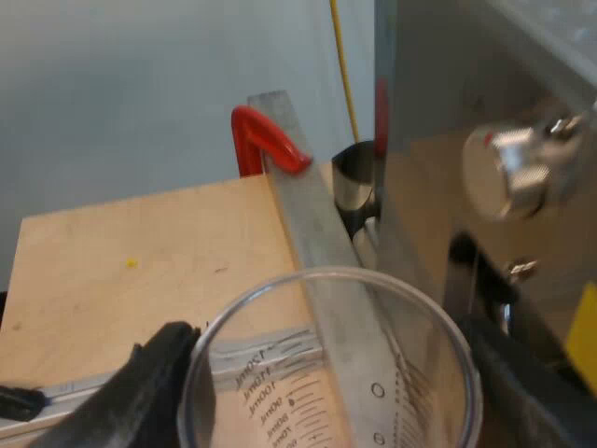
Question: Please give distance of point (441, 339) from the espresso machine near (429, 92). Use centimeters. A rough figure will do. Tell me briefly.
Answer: The segment joining point (441, 339) and the espresso machine near (429, 92) has a length of 21 centimeters.

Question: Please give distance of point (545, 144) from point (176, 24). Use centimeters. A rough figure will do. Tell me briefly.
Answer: The segment joining point (545, 144) and point (176, 24) has a length of 90 centimeters.

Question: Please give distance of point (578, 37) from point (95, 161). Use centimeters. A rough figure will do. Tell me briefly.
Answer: The segment joining point (578, 37) and point (95, 161) has a length of 105 centimeters.

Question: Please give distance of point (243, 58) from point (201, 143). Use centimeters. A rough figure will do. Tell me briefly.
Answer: The segment joining point (243, 58) and point (201, 143) has a length of 19 centimeters.

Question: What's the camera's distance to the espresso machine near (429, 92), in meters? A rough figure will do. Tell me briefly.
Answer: The distance from the camera to the espresso machine near (429, 92) is 0.30 meters.

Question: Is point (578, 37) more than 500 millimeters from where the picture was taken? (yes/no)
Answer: no

